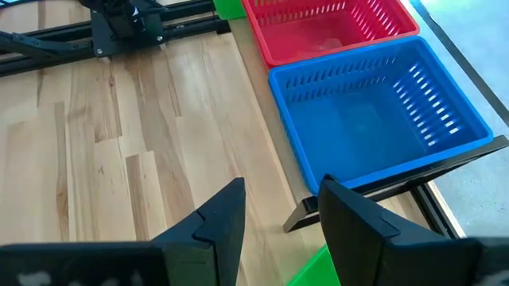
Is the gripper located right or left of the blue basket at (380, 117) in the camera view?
Left
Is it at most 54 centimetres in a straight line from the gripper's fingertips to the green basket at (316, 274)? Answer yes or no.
Yes
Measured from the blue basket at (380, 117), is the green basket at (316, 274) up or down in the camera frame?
Down
